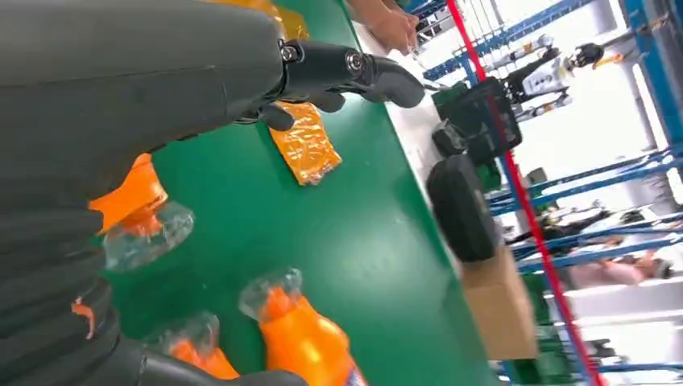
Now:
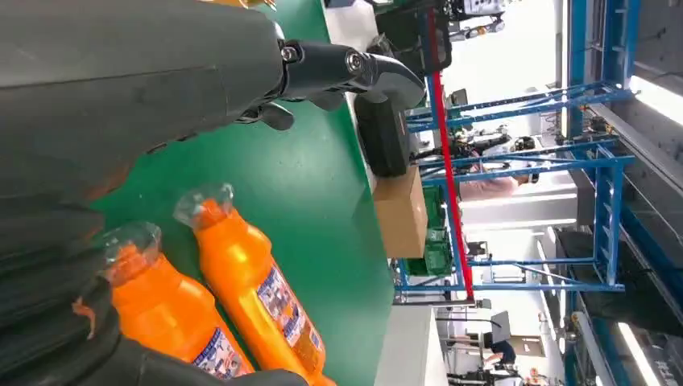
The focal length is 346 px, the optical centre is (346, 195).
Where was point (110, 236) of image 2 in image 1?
[164, 329]
